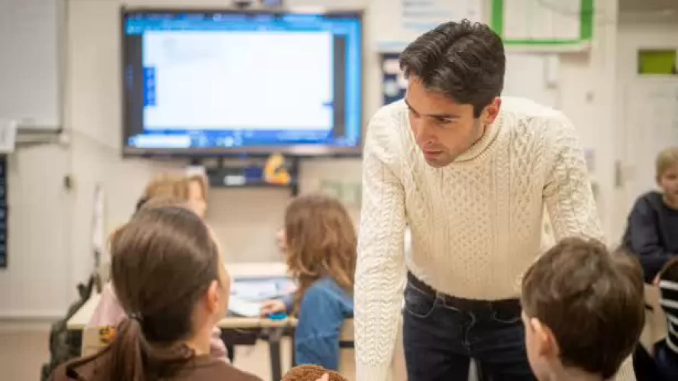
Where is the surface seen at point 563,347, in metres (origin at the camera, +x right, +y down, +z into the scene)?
(0.36, 0.25, 1.31)

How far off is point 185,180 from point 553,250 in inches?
81.8

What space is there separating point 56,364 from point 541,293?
2.03 m

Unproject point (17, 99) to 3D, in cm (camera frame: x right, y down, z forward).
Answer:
(-148, -42, 373)

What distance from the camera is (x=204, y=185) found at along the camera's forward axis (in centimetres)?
332

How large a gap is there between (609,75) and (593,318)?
294cm

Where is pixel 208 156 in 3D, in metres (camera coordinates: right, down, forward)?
(-0.61, -0.16, 3.79)

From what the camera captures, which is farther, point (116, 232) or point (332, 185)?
point (332, 185)

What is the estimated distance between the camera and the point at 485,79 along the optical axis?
1.38 m

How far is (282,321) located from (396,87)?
62.0 inches

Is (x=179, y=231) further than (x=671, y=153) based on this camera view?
No

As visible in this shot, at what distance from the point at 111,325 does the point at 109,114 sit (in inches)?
68.5

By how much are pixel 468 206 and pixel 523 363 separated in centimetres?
37

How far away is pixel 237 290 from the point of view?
9.88 ft

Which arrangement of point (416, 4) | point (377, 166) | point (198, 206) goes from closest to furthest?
point (377, 166), point (198, 206), point (416, 4)

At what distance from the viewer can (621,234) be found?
4.23 meters

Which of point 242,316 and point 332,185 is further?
point 332,185

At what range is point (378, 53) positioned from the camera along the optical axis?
3.84 m

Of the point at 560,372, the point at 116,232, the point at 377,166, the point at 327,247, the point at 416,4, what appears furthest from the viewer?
the point at 416,4

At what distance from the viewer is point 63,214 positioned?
153 inches

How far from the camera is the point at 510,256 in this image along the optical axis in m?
1.65

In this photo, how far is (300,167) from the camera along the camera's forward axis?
3908 mm

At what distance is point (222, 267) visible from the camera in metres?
1.51
